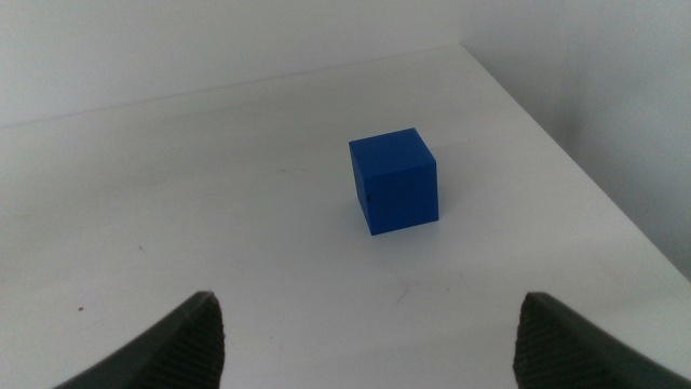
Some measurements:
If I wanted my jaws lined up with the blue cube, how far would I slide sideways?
Right 2.6 centimeters
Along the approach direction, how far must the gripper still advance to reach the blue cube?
20.7 centimeters
